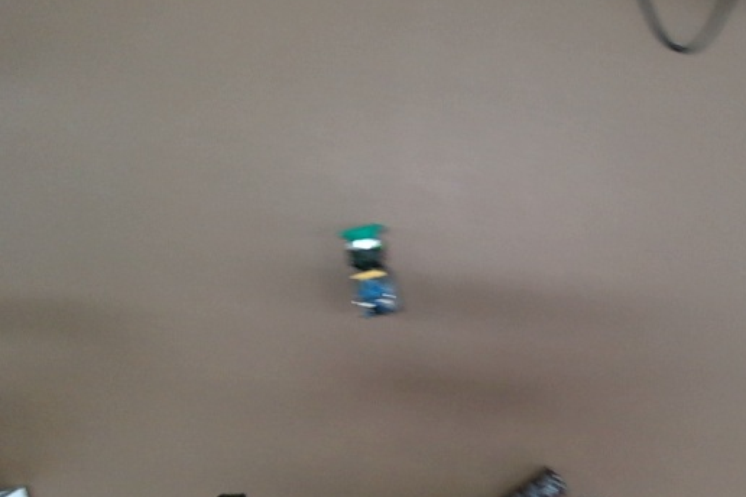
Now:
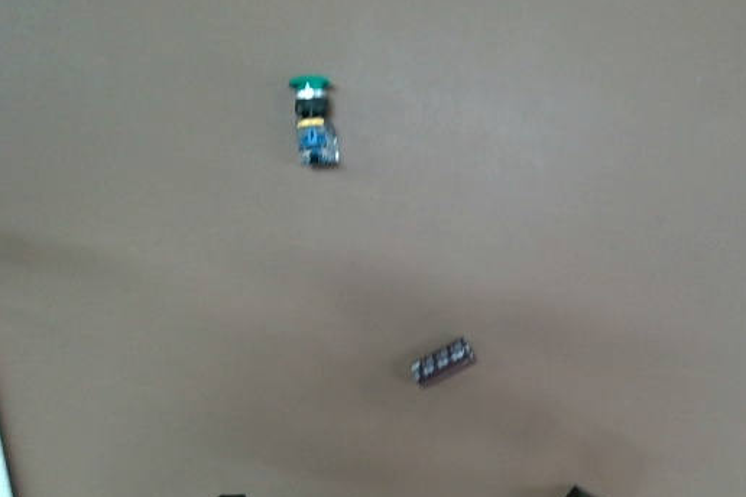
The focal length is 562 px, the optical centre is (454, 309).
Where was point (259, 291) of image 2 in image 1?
[328, 446]
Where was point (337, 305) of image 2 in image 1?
[412, 450]
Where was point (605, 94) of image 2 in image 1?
[671, 200]
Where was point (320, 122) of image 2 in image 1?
[378, 273]
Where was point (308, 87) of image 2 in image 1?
[362, 238]
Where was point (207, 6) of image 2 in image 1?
[245, 164]
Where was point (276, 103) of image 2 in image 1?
[327, 252]
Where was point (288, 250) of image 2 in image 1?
[355, 401]
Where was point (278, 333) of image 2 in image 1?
[352, 486]
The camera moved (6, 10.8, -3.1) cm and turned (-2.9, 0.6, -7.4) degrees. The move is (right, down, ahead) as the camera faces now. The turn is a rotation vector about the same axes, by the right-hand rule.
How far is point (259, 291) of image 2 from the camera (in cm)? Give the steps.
Match in image 1: (328, 446)
Lens distortion: small
With the camera's turn undone = (328, 446) rotated by (2.9, -0.6, 7.4) degrees = (308, 399)
Shift in y = 399 - 291 = 108 px
Pixels from centre = 399 - 309 = 90 px
Depth = (focal length × move down - pixels from centre × move ahead) / shift = (562 × 10.8 - 90 × (-3.1)) / 108 = (6069.6 - (-279)) / 108 = 6348.6 / 108 = 58.8 cm
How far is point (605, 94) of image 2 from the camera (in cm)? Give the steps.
Match in image 1: (671, 200)
Lens distortion: small
With the camera's turn undone = (671, 200) rotated by (2.9, -0.6, 7.4) degrees = (681, 200)
Shift in y = 200 - 94 = 106 px
Pixels from centre = 200 - 309 = -109 px
Depth = (focal length × move down - pixels from centre × move ahead) / shift = (562 × 10.8 - (-109) × (-3.1)) / 106 = (6069.6 - 337.9) / 106 = 5731.7 / 106 = 54.1 cm
